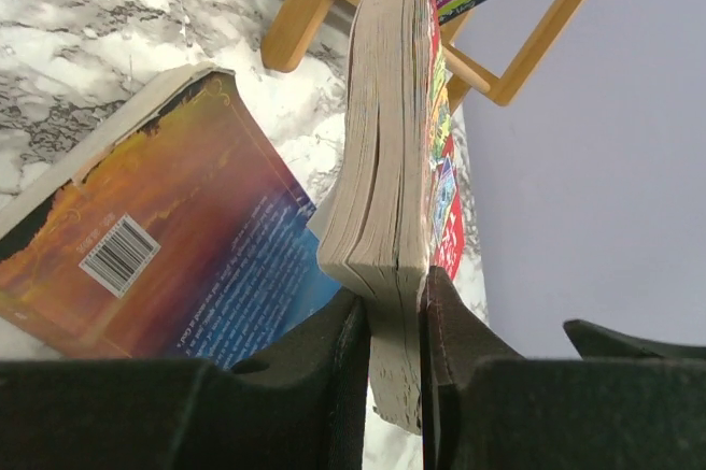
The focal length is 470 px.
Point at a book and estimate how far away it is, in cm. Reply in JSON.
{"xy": [142, 259], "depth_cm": 21.2}
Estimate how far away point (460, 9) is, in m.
0.45
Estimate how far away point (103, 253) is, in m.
0.20
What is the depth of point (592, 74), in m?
0.78
